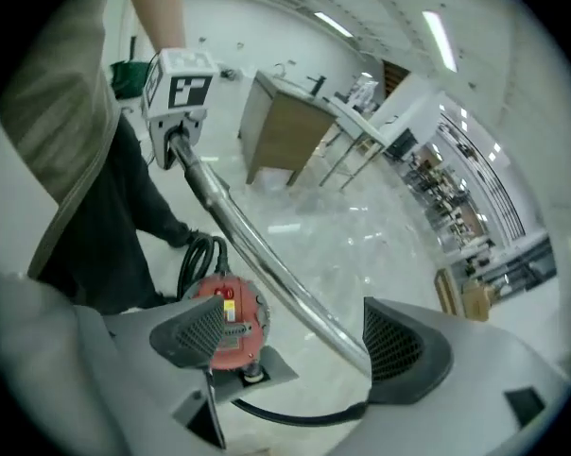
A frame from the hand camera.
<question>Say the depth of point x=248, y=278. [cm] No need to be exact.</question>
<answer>82 cm from the camera.</answer>
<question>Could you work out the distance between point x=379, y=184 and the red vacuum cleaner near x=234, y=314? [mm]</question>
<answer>It comes to 3241 mm.</answer>
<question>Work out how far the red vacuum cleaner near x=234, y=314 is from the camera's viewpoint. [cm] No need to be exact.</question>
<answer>About 35 cm.</answer>
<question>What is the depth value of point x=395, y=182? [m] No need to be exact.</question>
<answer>It's about 2.91 m away.</answer>
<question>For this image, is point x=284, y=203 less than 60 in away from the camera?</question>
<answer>Yep</answer>
